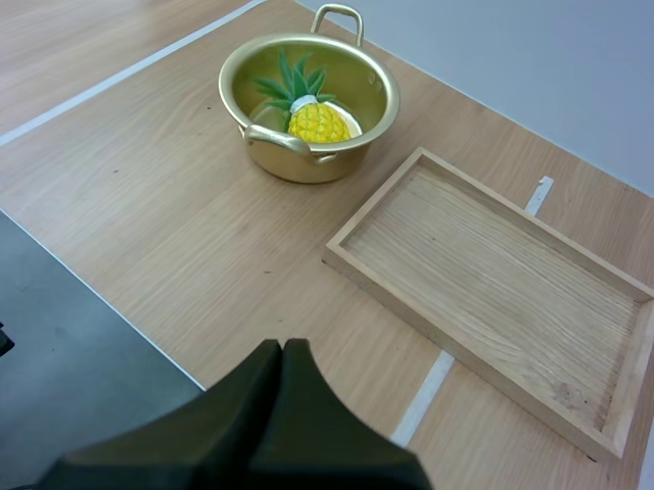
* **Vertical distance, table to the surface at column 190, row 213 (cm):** 0
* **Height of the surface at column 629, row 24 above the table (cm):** 14
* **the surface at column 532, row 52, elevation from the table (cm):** 8
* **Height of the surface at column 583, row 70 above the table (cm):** 9
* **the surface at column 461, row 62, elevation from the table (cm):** 3
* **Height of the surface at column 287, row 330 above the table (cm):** 0
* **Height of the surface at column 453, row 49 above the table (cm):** 4
